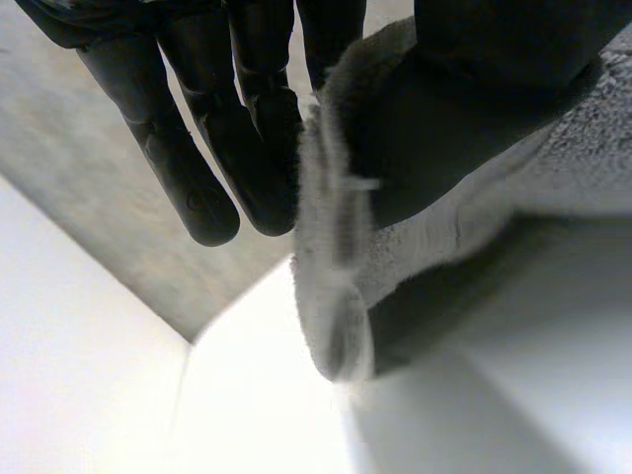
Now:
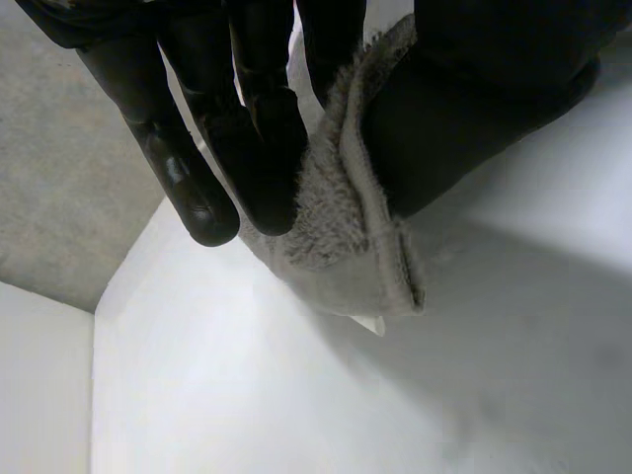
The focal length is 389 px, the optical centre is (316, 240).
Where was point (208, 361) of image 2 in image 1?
[314, 458]
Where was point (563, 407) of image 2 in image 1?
out of view
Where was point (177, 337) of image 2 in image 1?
[280, 412]
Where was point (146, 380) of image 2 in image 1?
[237, 443]
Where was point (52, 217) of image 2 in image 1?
[189, 249]
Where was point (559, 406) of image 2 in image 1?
out of view
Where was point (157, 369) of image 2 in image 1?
[252, 437]
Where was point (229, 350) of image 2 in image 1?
[341, 456]
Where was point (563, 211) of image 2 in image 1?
out of view
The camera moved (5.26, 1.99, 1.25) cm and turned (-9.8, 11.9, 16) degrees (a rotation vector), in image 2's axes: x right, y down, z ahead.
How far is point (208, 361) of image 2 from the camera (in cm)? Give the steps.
Match in image 1: (314, 458)
Lens distortion: small
Corrected for the turn = (314, 458) rotated by (9.8, -11.9, -16) degrees = (284, 383)
Shift in x = 284 - 208 = 76 px
Pixels from centre = 284 - 316 = -32 px
Depth = (focal length × move right - pixels from centre × move ahead) / shift = (389 × 5.26 - (-32) × 1.25) / 76 = (2046.14 - (-40)) / 76 = 2086.14 / 76 = 27.4 cm
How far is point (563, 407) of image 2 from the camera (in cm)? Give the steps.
Match in image 1: out of view, so can't triangulate
Depth ≈ 11.2 cm
